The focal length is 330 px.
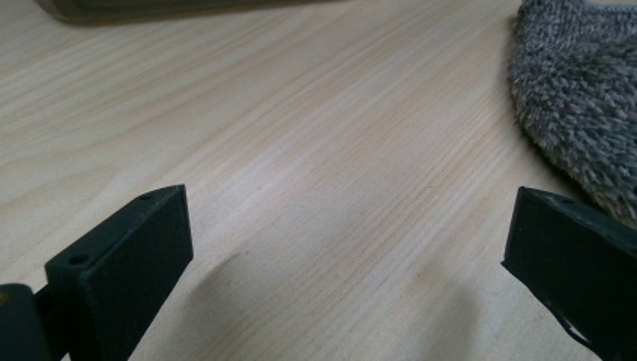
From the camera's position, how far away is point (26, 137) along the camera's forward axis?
0.13 m

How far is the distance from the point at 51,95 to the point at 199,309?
0.389 ft

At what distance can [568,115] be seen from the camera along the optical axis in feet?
0.40

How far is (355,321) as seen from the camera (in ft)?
0.33

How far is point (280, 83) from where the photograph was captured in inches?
6.02

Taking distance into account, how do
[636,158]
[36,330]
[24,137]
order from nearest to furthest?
1. [36,330]
2. [636,158]
3. [24,137]

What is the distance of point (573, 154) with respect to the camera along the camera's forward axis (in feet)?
0.39

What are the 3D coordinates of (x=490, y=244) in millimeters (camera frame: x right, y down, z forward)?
(61, 23, 116)

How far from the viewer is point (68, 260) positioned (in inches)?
2.09

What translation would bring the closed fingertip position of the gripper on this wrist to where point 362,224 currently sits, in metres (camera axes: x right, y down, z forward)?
(0.006, 0.008, 0.004)

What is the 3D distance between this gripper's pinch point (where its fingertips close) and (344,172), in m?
0.02

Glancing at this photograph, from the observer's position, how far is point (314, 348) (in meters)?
0.10

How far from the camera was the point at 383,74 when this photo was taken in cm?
16.1

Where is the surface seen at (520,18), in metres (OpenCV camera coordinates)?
(0.111, -0.089, 0.178)

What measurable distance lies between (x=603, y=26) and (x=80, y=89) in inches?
9.77

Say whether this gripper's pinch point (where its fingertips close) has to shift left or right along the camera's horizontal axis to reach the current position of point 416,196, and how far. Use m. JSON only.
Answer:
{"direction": "right", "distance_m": 0.028}

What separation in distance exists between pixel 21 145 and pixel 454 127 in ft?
0.58

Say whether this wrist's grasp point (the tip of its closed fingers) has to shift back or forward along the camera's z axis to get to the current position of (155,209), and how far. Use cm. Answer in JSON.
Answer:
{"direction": "back", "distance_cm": 4.4}

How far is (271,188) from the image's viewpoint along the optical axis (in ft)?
0.40

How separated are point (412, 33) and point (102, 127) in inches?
6.28

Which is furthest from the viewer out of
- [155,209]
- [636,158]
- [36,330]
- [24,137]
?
[24,137]

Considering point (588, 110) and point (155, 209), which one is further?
point (588, 110)

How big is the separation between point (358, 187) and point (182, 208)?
67 millimetres

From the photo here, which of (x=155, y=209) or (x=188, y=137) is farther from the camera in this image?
(x=188, y=137)

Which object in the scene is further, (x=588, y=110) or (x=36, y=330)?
(x=588, y=110)

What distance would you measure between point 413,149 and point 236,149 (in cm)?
7.3

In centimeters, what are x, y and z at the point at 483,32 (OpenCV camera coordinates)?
(9.3, -8.4, 18.3)
